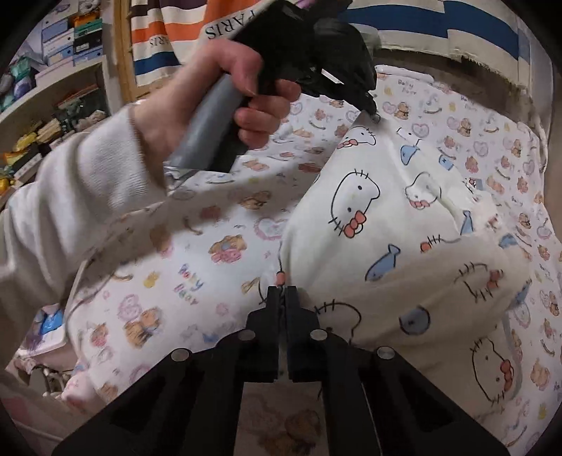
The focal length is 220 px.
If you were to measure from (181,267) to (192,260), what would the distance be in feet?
0.041

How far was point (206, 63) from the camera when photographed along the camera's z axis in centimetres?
9.9

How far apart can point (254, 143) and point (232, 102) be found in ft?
0.104

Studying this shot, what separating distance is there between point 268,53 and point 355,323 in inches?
7.21

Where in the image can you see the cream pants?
(393, 225)

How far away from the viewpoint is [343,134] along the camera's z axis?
0.373 metres

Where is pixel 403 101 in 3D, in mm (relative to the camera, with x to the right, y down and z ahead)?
(232, -257, 300)

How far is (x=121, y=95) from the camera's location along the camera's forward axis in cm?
91.8

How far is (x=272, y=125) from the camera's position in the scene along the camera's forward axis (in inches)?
5.20

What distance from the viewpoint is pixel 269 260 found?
16.7 cm

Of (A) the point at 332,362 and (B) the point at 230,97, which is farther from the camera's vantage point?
(B) the point at 230,97

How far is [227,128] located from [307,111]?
0.352 m

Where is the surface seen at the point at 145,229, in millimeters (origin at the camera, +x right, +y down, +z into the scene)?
(-156, -8, 214)

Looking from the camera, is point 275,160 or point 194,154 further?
point 275,160

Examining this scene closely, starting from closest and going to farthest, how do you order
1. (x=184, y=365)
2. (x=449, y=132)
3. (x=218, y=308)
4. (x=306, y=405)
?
(x=184, y=365) → (x=306, y=405) → (x=218, y=308) → (x=449, y=132)

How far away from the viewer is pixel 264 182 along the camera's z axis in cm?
25.7

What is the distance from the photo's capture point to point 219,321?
5.42 inches

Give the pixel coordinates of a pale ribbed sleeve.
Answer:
(88,196)

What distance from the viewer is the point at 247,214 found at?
21.1cm
